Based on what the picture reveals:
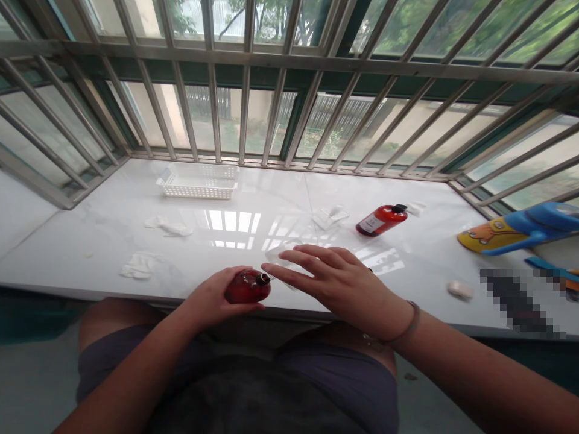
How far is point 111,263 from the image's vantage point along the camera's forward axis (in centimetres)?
38.1

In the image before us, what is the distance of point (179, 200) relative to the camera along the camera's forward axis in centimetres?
59.4

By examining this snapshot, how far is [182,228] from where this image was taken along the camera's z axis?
1.564 feet

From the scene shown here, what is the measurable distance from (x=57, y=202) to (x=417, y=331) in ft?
2.864

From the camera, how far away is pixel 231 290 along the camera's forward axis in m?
0.324

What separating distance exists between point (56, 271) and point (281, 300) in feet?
1.972

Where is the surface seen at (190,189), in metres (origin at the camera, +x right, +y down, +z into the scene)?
(-0.328, -0.123, 0.560)

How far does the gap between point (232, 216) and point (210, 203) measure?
54.5cm

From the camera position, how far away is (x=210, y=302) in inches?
11.62

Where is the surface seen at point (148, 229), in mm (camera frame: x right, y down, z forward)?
(-409, 50, 465)

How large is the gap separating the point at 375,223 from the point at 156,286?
607mm

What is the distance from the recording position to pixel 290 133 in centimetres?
74.6

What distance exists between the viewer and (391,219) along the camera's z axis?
1.863 feet

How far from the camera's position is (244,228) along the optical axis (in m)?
1.327

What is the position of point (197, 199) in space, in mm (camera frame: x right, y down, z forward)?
(-322, -81, 601)

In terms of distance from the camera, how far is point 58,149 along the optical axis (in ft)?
3.088

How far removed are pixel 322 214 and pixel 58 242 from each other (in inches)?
31.74

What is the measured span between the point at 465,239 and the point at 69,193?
4.181 feet
